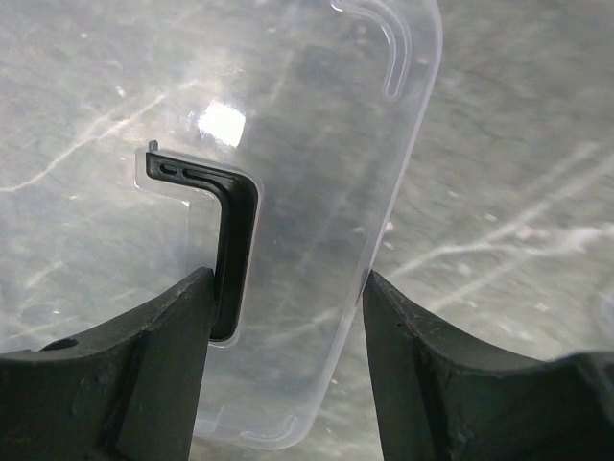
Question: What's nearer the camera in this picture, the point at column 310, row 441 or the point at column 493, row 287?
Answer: point at column 493, row 287

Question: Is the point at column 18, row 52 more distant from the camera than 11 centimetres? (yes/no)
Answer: yes

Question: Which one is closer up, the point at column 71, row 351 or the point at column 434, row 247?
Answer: point at column 71, row 351

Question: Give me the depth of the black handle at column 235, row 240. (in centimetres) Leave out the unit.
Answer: 17.6

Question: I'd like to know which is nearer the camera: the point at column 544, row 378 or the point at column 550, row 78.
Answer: point at column 544, row 378

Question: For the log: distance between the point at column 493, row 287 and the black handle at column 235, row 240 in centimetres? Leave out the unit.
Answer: 13.3

